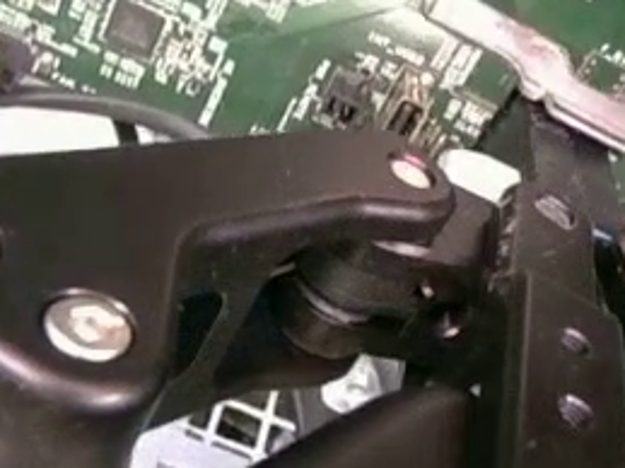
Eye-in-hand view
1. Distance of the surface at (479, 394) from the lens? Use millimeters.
Approximately 86 mm
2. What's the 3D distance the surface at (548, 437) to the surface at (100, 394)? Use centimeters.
Approximately 3.4 cm
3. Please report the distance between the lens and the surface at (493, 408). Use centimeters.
Approximately 8.0 cm
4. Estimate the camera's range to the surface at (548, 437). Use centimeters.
Approximately 7.6 cm
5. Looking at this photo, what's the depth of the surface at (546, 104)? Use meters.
Approximately 0.154 m
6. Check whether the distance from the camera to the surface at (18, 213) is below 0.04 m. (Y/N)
N
